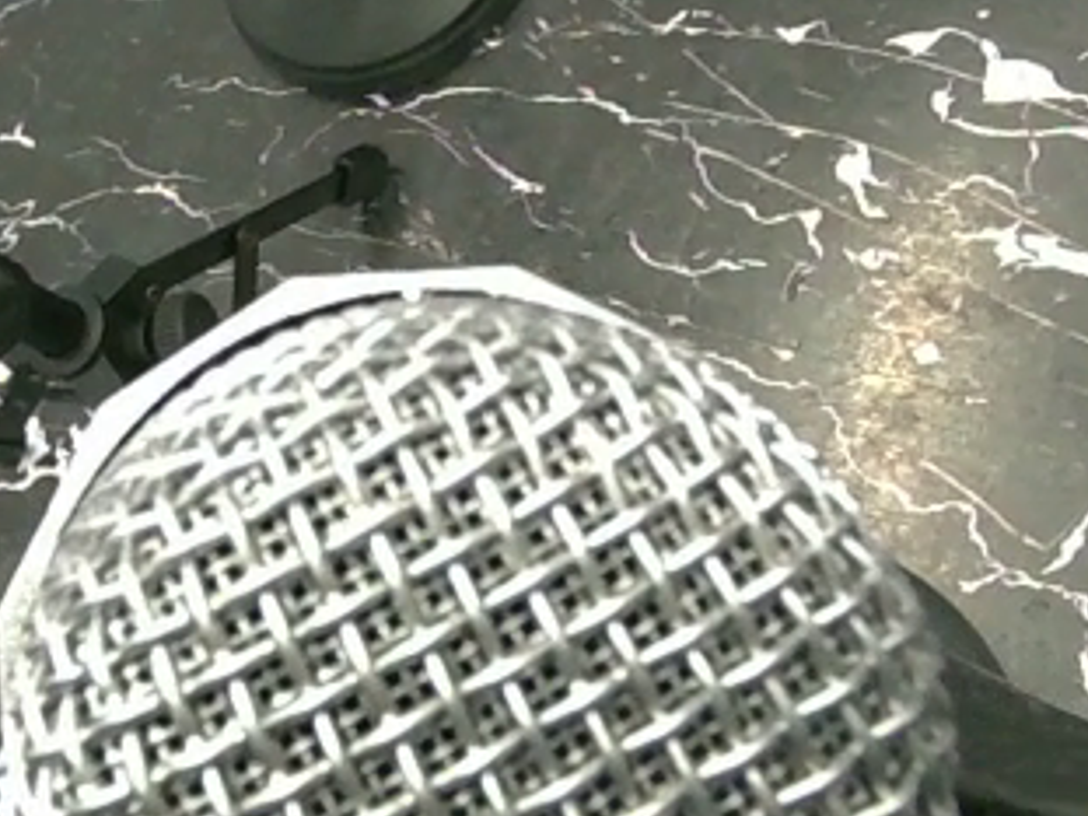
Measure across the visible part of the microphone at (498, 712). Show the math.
Actual span ≈ 5.1 cm
Edges: (5, 712), (949, 712)
Span in the image = 949 - 5 = 944 px
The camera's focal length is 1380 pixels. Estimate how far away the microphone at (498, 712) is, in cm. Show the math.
Depth = focal length * actual span / span in the image = 1380 * 5.1 / 944 = 7.5 cm
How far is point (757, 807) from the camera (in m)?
0.068
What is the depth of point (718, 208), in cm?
39.0
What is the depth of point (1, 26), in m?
0.506
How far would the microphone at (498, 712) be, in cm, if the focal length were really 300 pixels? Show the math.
Depth = focal length * actual span / span in the image = 300 * 5.1 / 944 = 1.6 cm
